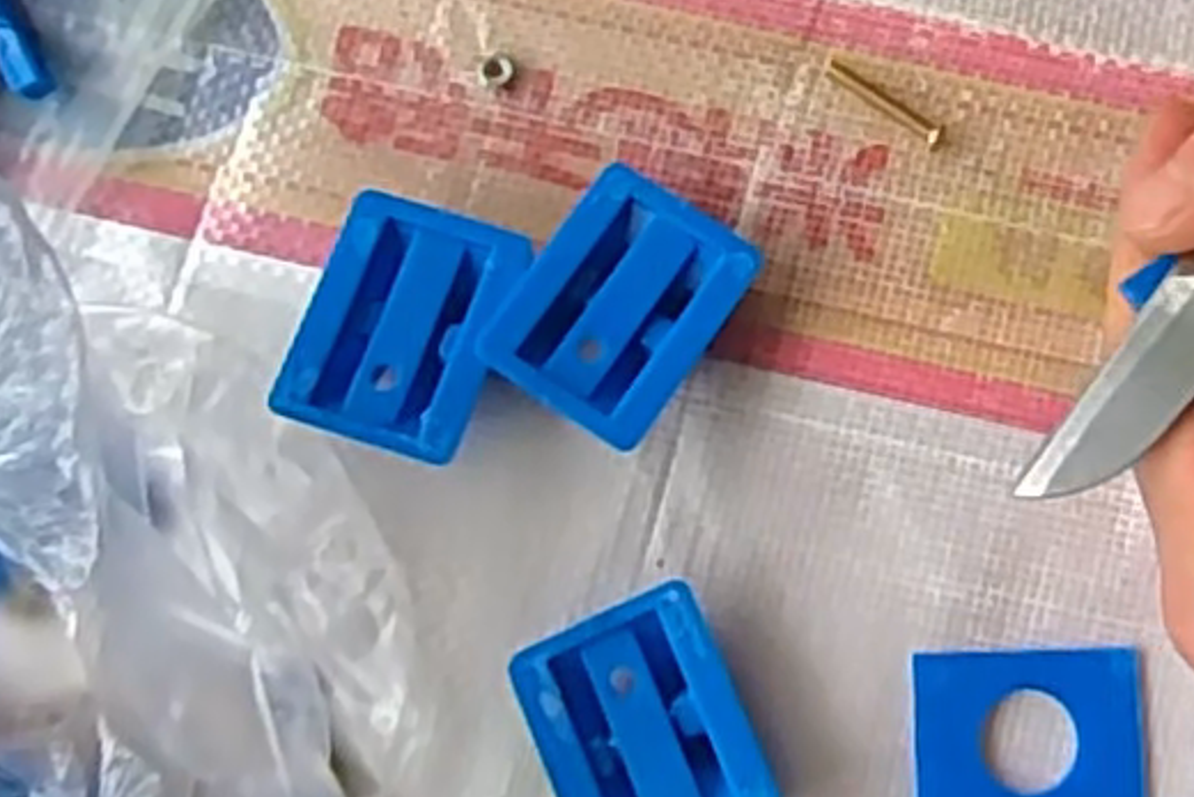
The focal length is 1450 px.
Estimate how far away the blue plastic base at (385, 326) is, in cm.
26.6
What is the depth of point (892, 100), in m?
0.28
